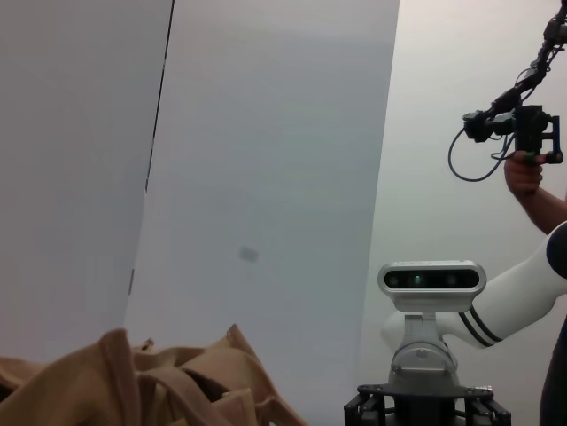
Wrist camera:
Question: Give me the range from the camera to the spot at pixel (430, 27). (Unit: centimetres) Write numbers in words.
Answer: One hundred forty-seven centimetres.

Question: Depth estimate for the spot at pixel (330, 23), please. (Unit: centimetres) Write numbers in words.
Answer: Ninety-six centimetres.

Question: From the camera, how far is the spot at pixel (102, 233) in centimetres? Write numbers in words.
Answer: Eighty-five centimetres.

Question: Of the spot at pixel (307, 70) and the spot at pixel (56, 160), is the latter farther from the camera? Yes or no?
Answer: No.

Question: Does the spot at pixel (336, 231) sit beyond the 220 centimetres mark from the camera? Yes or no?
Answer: No.

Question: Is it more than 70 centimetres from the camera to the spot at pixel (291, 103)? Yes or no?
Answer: Yes.

